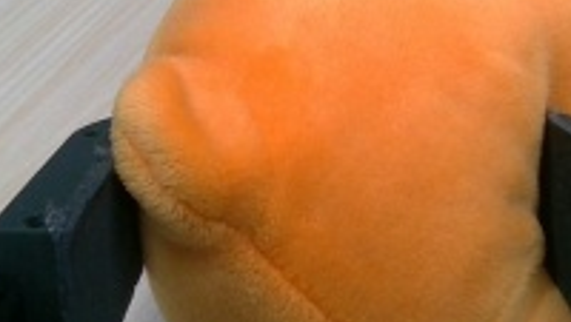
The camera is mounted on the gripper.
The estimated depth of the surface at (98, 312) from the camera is 7.9 centimeters.
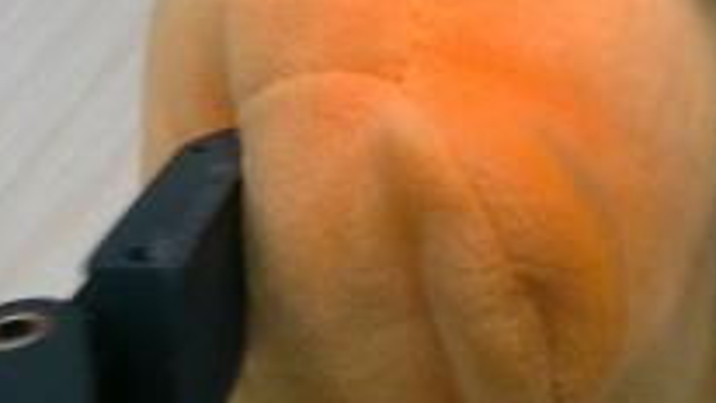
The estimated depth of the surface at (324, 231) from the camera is 7.9 centimeters.
